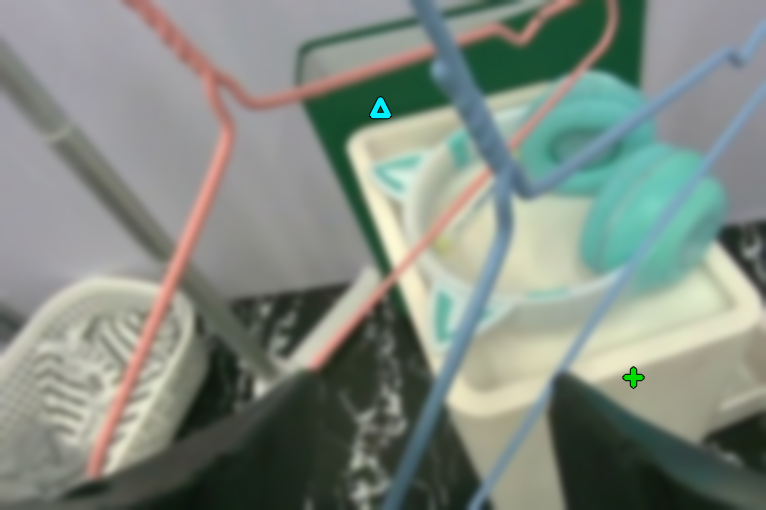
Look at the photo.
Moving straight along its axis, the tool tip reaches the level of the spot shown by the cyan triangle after 13.1 inches.
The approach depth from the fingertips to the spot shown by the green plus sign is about 3.7 inches.
